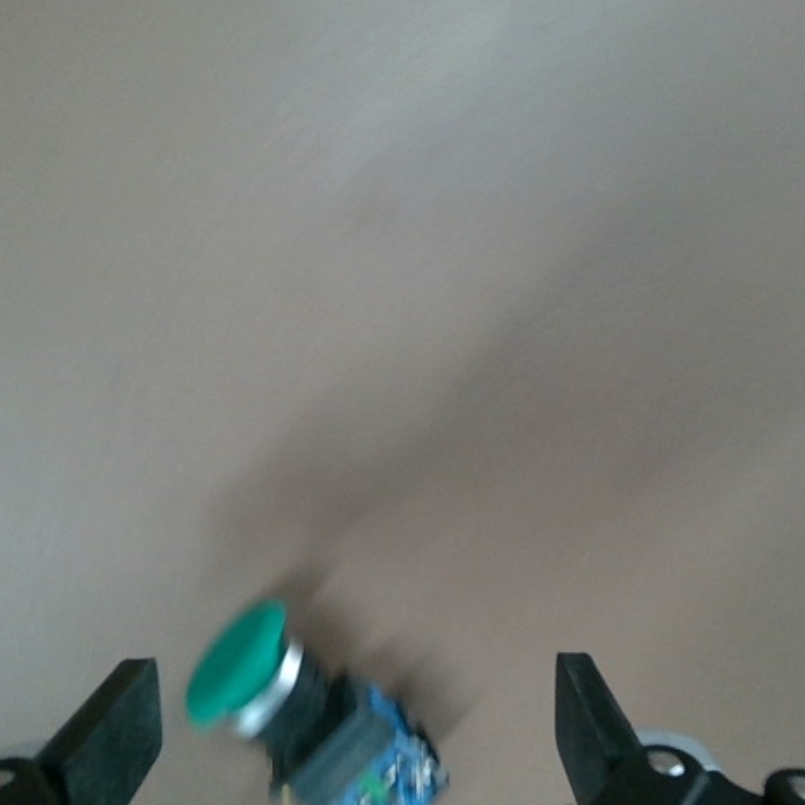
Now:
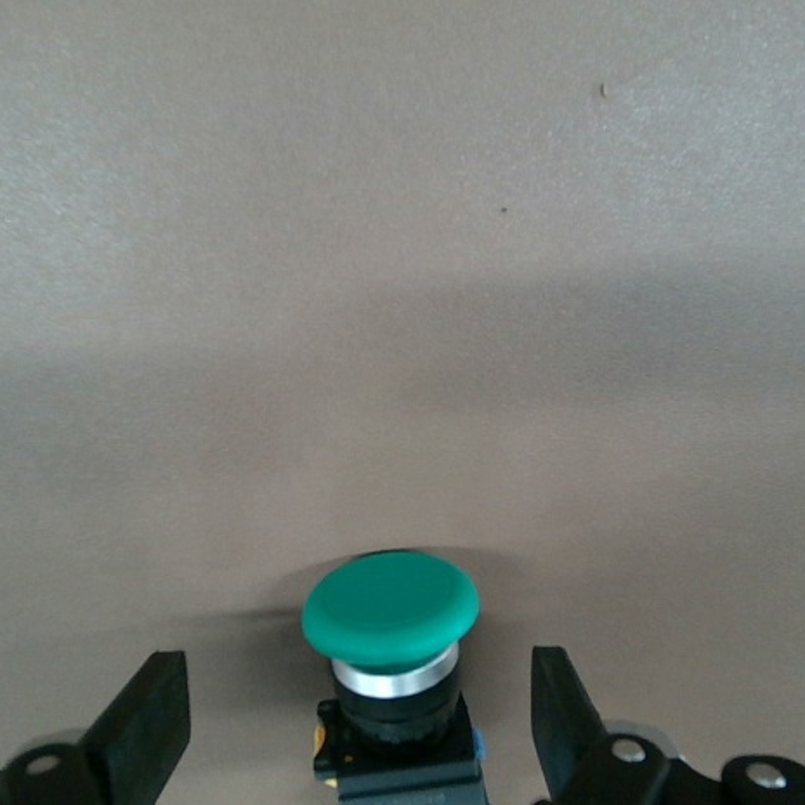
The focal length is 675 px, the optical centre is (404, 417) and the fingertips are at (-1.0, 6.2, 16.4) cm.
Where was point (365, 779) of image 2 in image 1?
[304, 768]
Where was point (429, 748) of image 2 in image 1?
[330, 717]
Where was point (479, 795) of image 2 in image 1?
[387, 722]
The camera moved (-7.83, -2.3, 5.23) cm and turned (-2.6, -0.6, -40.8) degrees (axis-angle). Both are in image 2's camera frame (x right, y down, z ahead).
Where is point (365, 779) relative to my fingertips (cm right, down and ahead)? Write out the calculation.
Same point in image 1: (304, 768)
Lens distortion: small
Corrected for the turn = (304, 768) rotated by (2.6, 0.6, 40.8) degrees = (122, 588)
Shift in x = 122 - 365 = -243 px
Pixels from centre = 122 - 404 = -282 px
Depth = (focal length * move right - pixels from centre * move ahead) / shift = (675 * (-7.83) - (-282) * 5.23) / (-243) = (-5285.25 - (-1474.86)) / (-243) = -3810.39 / (-243) = 15.7 cm
Right of the camera = (x - centre x) * depth / focal length = (365 - 404) * 15.7 / 675 = -0.9 cm
Down from the camera = (y - centre y) * depth / focal length = (779 - 417) * 15.7 / 675 = 8.4 cm
From the fingertips = (right, down, depth) - fingertips = (-0.9, 8.4, 15.7) - (-1.0, 6.2, 16.4) = (0.1, 2.2, -0.7) cm
Between the fingers? no
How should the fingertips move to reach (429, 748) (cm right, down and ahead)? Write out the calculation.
Same point in image 1: (330, 717)
Lens distortion: small
Corrected for the turn = (330, 717) rotated by (2.6, 0.6, 40.8) degrees = (173, 567)
Shift in x = 173 - 429 = -256 px
Pixels from centre = 173 - 404 = -231 px
Depth = (focal length * move right - pixels from centre * move ahead) / shift = (675 * (-7.83) - (-231) * 5.23) / (-256) = (-5285.25 - (-1208.13)) / (-256) = -4077.12 / (-256) = 15.9 cm
Right of the camera = (x - centre x) * depth / focal length = (429 - 404) * 15.9 / 675 = 0.6 cm
Down from the camera = (y - centre y) * depth / focal length = (748 - 417) * 15.9 / 675 = 7.8 cm
From the fingertips = (right, down, depth) - fingertips = (0.6, 7.8, 15.9) - (-1.0, 6.2, 16.4) = (1.6, 1.6, -0.5) cm
Between the fingers? maybe
